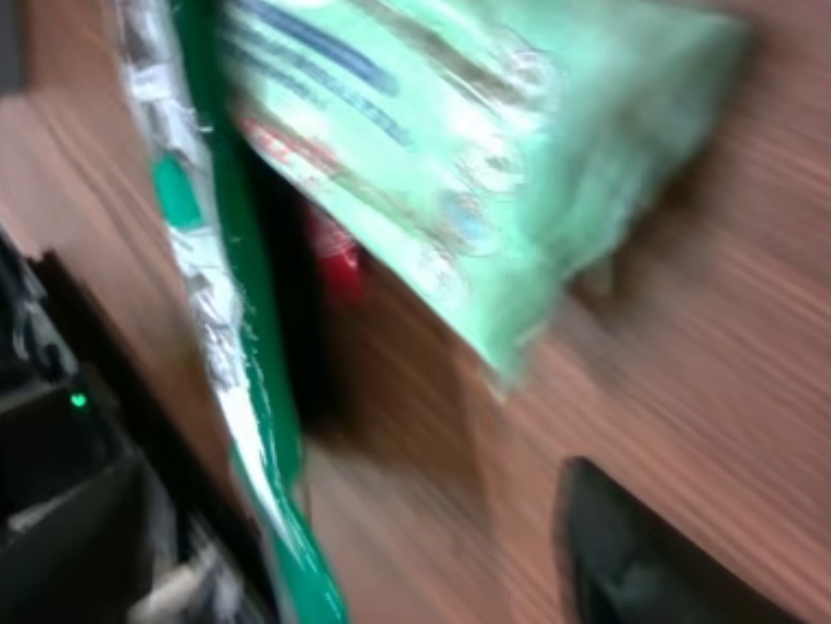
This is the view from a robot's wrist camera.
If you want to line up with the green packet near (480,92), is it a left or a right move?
right
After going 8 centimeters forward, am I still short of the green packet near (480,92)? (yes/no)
No
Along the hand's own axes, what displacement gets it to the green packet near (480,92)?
Right by 2.2 centimeters, up by 4.1 centimeters, forward by 5.4 centimeters
